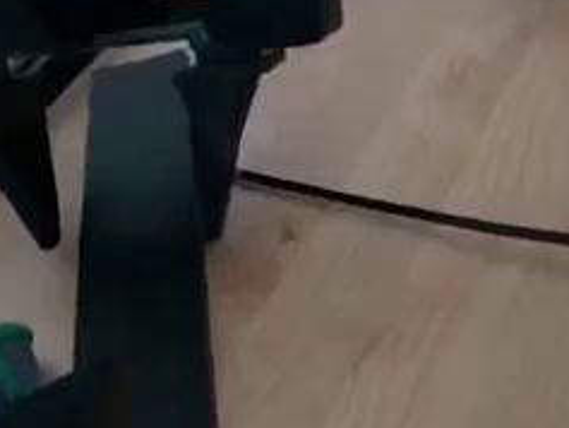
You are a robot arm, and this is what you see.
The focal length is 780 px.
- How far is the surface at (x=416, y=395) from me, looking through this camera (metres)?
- Around 0.256 metres
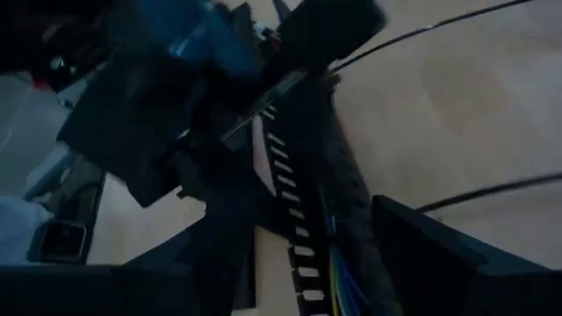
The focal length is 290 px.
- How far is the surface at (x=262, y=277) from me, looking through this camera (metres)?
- Around 0.240 metres
